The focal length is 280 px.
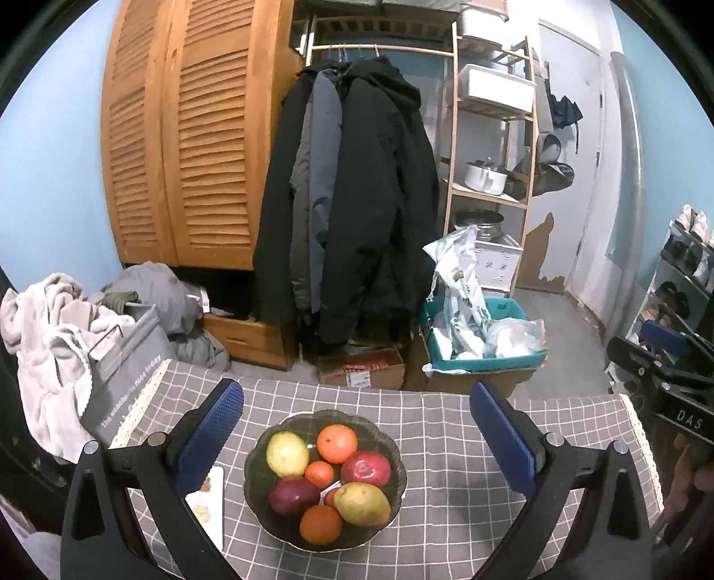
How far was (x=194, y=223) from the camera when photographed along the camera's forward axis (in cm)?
72.7

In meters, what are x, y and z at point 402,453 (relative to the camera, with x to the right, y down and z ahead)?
(0.079, 0.252, 0.400)

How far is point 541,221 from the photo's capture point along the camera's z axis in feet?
4.767

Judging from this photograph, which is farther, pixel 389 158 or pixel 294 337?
pixel 294 337

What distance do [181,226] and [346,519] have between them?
34.98 inches

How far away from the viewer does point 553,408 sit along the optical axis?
44.5cm

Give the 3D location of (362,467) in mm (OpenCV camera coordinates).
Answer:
(10, 233, 333)

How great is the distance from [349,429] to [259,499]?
18.4cm

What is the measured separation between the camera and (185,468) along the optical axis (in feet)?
0.195

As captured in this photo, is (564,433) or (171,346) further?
(171,346)

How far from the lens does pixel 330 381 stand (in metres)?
0.827

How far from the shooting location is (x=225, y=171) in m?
0.636

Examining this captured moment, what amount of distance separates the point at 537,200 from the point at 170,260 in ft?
6.481

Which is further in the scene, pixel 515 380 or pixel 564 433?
pixel 515 380

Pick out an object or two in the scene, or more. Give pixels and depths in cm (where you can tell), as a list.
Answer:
- red apple (366, 469): 33.1 cm
- white phone (210, 504): 28.9 cm
- teal bin (487, 353): 68.4 cm
- dark red fruit (288, 495): 29.3 cm
- dark glass bowl (400, 464)
- grey checked tablecloth (451, 513): 29.7 cm

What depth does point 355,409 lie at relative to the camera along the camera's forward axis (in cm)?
47.4

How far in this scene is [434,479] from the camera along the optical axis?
0.347m

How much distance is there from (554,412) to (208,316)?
1.109m
